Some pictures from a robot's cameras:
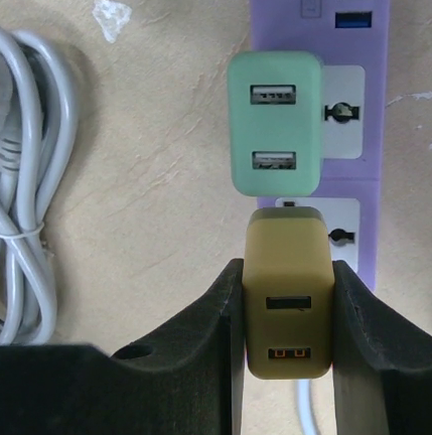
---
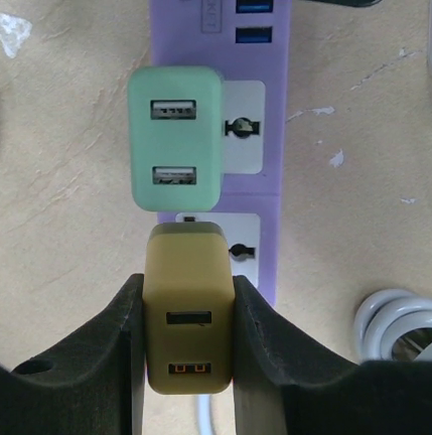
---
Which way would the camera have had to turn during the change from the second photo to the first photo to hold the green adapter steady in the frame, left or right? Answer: right
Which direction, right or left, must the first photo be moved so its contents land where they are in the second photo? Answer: left
